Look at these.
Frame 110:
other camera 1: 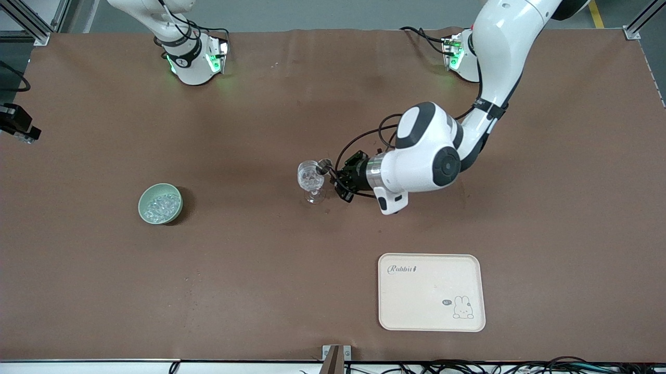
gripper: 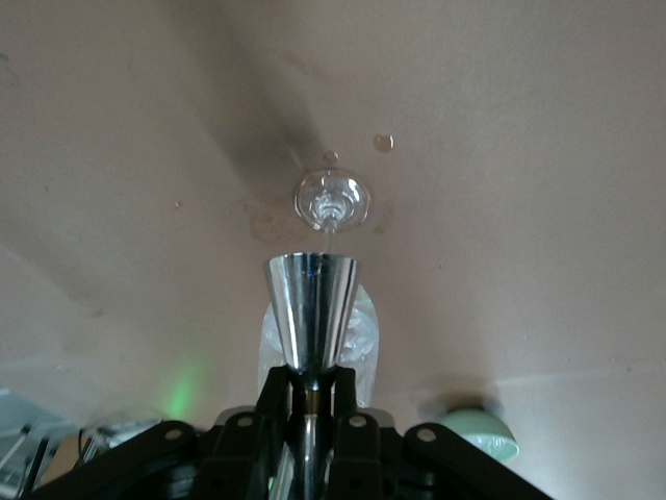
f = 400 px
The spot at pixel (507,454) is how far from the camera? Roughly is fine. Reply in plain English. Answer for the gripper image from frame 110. By my estimate, the spot at pixel (507,454) is 622 mm from the camera.
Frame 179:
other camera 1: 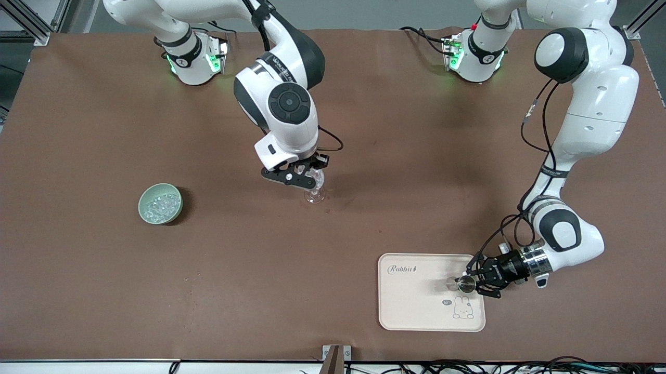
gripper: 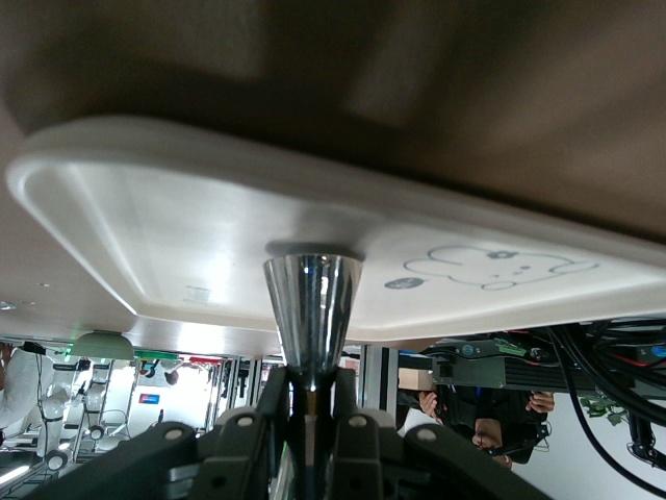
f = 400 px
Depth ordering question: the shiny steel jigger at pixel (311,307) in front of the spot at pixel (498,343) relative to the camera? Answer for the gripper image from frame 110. Yes
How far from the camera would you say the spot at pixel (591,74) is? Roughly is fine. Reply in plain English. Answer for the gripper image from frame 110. Looking through the camera, the spot at pixel (591,74) is about 276 mm away.
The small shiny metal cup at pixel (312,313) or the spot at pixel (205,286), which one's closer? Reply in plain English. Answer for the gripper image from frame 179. When the spot at pixel (205,286) and the small shiny metal cup at pixel (312,313) are compared by distance to the camera, the closer is the small shiny metal cup at pixel (312,313).
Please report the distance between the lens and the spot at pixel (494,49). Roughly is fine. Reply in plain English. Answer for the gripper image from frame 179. The picture puts the spot at pixel (494,49) at a depth of 61 mm.
